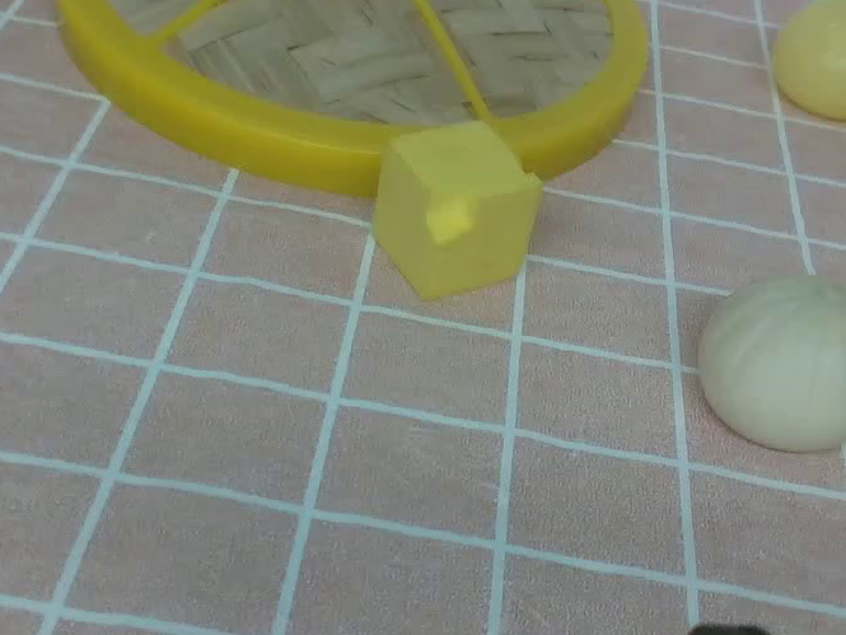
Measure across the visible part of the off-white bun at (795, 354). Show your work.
True span: about 5.1 cm
Edge pixels: (795, 276), (795, 452)
Apparent span = 452 - 276 = 176 px
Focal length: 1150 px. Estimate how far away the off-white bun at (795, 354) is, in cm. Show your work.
Distance from the camera = focal length * true span / apparent span = 1150 * 5.1 / 176 = 33.3 cm
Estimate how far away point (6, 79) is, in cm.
40.3
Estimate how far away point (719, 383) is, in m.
0.334
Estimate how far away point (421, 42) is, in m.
0.417
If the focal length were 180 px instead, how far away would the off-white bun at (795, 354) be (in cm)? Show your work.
Distance from the camera = focal length * true span / apparent span = 180 * 5.1 / 176 = 5.2 cm
